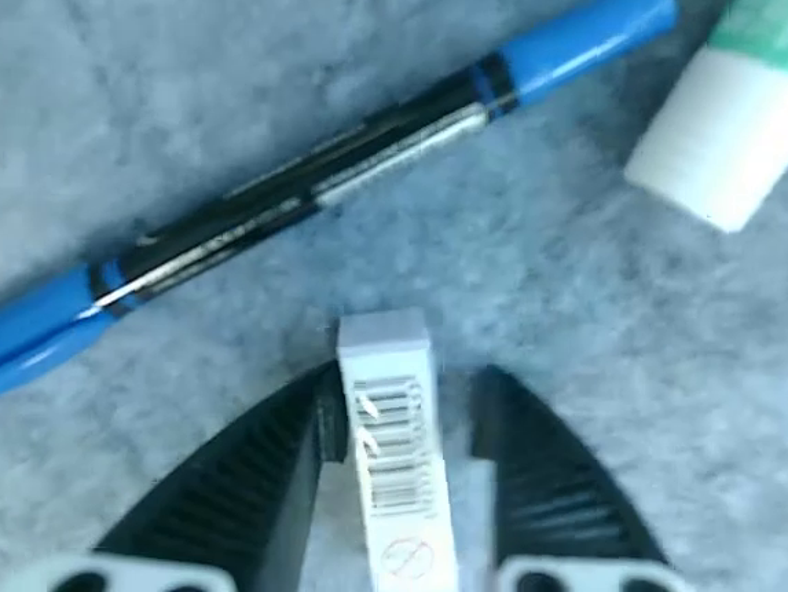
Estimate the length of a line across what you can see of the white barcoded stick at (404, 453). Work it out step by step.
Actual size ≈ 1.5 cm
Edges: (355, 460), (440, 448)
Size in the image = √((440 − 355)² + (460 − 448)²) = 86 px
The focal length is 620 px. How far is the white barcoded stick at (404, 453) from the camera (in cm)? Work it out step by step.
Depth = focal length × actual size ÷ size in the image = 620 × 1.5 ÷ 86 = 10.8 cm
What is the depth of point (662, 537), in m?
0.131
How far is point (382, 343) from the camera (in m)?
0.104
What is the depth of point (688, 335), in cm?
11.6
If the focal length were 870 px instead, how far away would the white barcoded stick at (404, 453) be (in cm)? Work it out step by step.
Depth = focal length × actual size ÷ size in the image = 870 × 1.5 ÷ 86 = 15.2 cm
